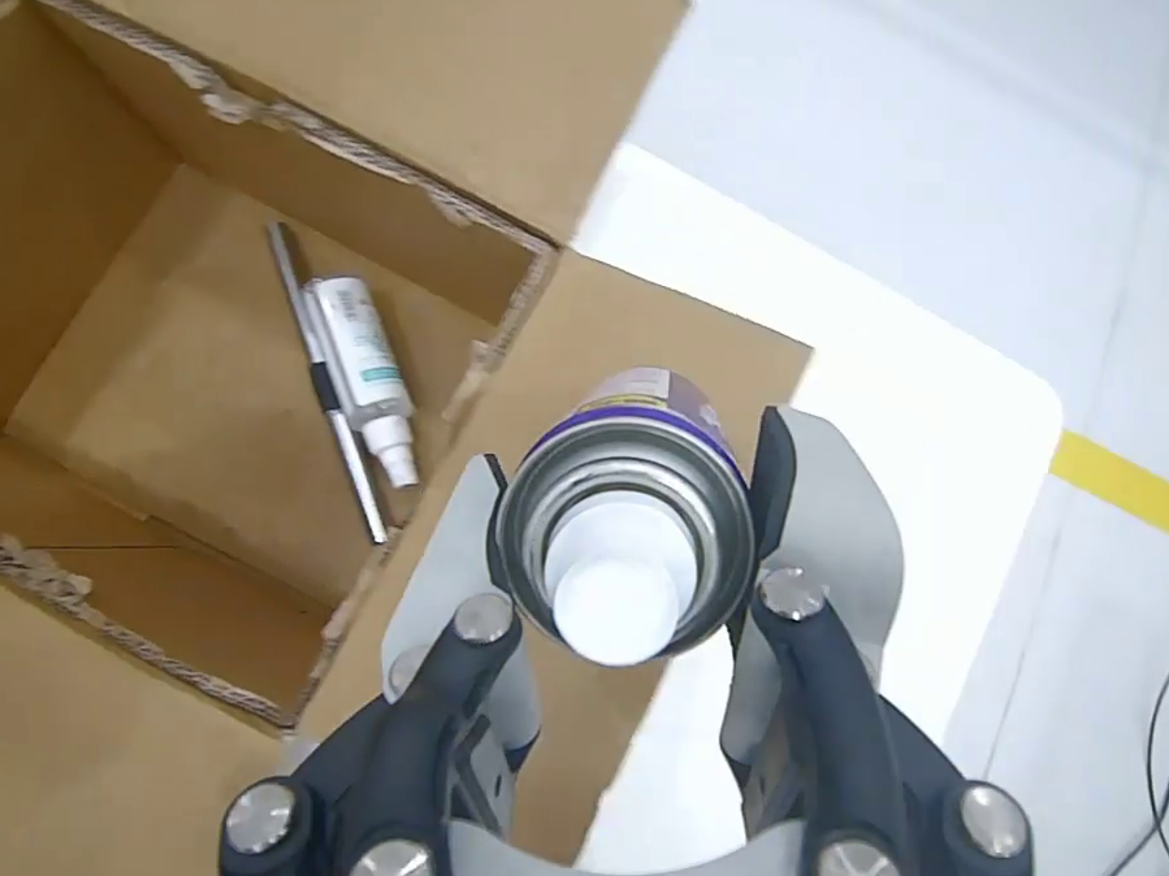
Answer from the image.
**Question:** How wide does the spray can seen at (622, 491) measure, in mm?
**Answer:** 42

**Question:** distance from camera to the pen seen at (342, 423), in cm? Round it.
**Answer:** 40

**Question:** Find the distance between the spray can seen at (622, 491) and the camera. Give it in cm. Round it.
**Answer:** 10

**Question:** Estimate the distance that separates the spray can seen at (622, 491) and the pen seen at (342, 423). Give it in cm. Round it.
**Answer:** 36

